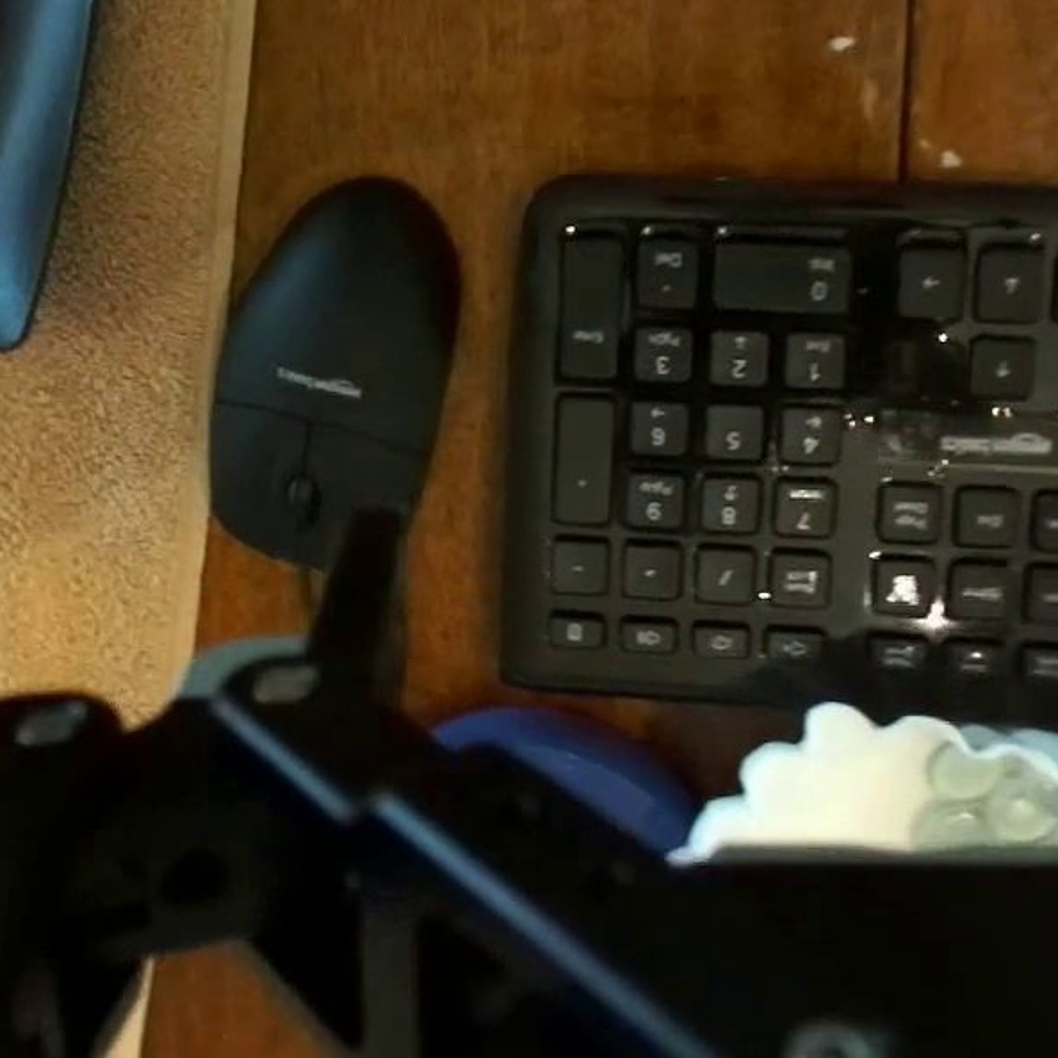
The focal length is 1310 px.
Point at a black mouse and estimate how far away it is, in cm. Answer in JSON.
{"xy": [339, 330], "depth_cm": 33.0}
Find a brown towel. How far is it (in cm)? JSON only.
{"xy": [15, 579], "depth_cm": 38.0}
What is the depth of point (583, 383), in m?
0.335
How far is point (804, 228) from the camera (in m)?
0.325
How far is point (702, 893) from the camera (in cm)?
8.2
